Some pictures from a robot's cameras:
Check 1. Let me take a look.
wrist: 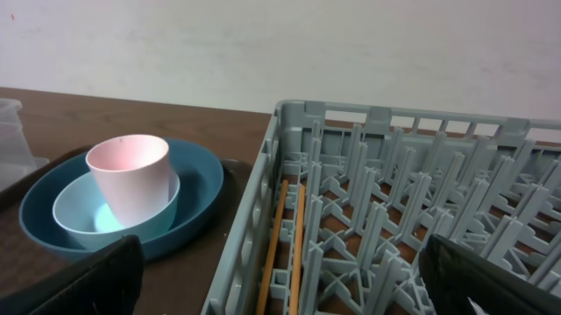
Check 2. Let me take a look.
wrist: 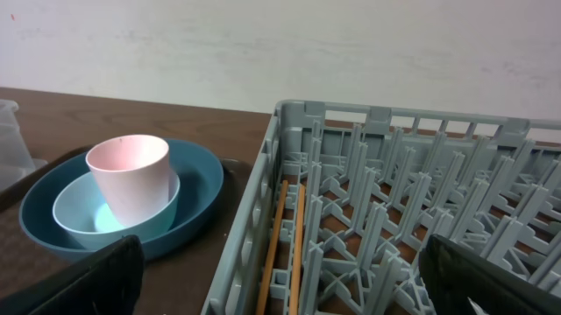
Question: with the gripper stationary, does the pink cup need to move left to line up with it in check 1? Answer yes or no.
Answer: No

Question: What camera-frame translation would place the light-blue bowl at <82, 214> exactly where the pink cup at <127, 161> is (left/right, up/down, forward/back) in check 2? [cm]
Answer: Right 4.3 cm, up 5.8 cm, forward 1.0 cm

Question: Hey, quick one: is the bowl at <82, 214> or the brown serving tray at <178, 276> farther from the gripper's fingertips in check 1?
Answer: The bowl

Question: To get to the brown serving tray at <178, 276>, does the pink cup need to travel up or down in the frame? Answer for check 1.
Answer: Down

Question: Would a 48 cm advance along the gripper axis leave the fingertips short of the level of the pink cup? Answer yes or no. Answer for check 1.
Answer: No

